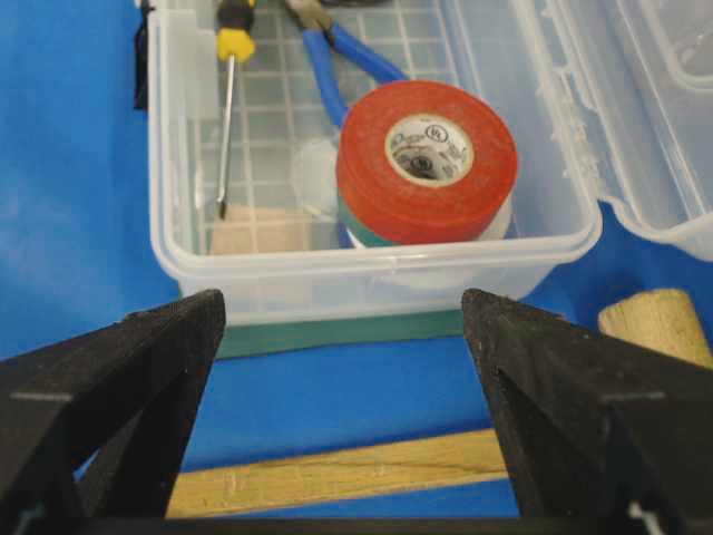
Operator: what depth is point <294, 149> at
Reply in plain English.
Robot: Point <294, 149> has a depth from the camera of 38.2 cm.
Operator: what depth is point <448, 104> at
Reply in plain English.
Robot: Point <448, 104> has a depth from the camera of 30.6 cm.
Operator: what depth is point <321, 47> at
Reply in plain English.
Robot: Point <321, 47> has a depth from the camera of 40.3 cm.
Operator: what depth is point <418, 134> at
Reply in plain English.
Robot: Point <418, 134> has a depth from the camera of 31.1 cm.
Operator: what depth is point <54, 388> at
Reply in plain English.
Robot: Point <54, 388> has a depth from the camera of 9.2 cm.
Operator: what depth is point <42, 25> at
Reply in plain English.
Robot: Point <42, 25> has a depth from the camera of 40.4 cm.
